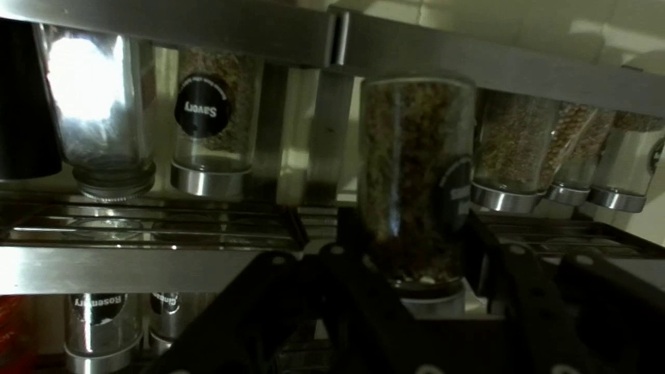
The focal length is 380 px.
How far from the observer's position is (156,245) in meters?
0.202

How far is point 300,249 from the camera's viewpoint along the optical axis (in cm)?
22.4

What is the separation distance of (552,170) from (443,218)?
193mm

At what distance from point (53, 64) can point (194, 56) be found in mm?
67

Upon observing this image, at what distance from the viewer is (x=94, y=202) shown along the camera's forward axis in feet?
0.844

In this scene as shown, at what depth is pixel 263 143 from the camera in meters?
0.279

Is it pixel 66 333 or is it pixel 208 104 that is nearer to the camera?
pixel 208 104

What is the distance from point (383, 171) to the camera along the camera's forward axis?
142mm

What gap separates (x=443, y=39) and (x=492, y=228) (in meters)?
0.188

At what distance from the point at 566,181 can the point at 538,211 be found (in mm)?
55

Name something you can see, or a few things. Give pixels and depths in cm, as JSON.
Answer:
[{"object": "Savory jar", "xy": [208, 114], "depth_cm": 19.2}]

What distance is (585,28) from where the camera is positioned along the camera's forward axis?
1.035 ft

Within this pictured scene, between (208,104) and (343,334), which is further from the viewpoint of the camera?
(208,104)

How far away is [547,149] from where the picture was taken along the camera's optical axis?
0.845 ft

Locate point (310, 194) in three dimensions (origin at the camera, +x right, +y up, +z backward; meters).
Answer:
(-0.020, -0.005, -0.298)

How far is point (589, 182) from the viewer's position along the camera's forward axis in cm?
31.0

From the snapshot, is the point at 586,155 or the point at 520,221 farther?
the point at 520,221

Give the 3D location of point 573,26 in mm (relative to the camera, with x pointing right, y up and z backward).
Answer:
(195, 133, -312)
